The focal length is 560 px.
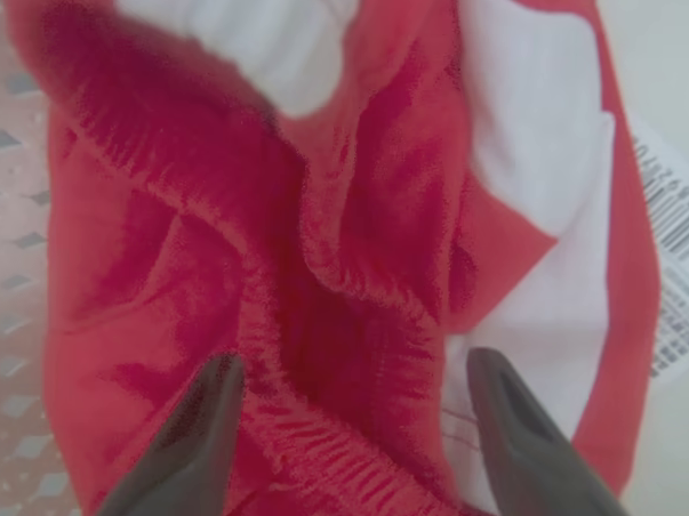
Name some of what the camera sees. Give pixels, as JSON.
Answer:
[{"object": "clothing", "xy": [186, 265]}]

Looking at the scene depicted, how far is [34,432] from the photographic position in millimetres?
176

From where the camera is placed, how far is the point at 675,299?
0.146 meters

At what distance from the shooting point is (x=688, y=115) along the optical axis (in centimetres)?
13.7

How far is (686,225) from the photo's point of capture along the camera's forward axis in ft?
0.463

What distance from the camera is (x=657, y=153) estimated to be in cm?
14.2

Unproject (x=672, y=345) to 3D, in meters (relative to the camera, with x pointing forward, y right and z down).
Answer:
(0.146, 0.090, 0.024)

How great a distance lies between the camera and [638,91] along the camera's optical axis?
140mm

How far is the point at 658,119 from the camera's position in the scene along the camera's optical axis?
0.139 metres

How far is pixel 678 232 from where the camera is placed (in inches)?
5.62
